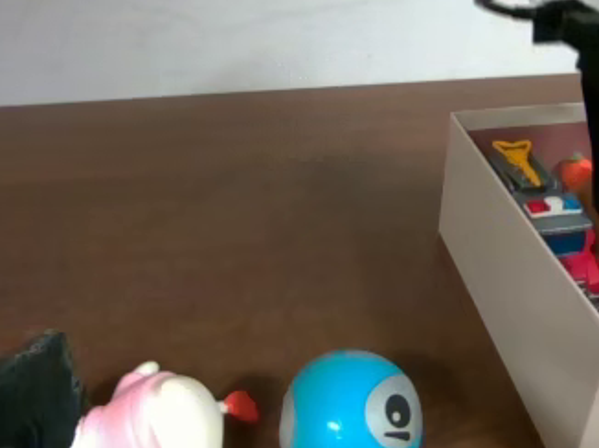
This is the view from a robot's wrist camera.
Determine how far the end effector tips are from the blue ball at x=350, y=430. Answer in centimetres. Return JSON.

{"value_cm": 14.7}

